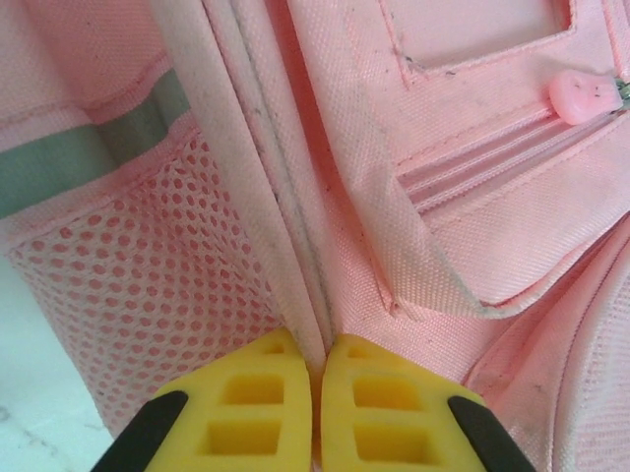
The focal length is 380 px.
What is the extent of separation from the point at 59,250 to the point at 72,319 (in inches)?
0.65

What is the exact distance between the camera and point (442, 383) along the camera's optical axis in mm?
68

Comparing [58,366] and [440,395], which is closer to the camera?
[440,395]

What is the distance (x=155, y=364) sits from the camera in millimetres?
90

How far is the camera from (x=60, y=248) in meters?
0.08

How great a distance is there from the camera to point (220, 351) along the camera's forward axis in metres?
0.09

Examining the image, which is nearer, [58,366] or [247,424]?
[247,424]

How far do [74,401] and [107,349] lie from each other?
6.0cm

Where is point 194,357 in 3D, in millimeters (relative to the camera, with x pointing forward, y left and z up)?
(93, 29, -30)

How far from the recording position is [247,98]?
69mm

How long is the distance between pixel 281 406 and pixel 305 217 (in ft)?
0.12

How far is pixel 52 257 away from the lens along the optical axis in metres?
0.08

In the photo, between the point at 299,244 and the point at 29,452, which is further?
the point at 29,452

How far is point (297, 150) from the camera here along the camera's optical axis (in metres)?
0.07

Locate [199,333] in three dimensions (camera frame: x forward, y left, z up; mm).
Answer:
(93, 28, -24)

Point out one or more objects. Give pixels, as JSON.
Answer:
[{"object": "mesh pocket", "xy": [128, 275]}, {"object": "pink rubber zipper tag", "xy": [586, 93]}]

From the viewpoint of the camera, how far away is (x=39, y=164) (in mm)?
79
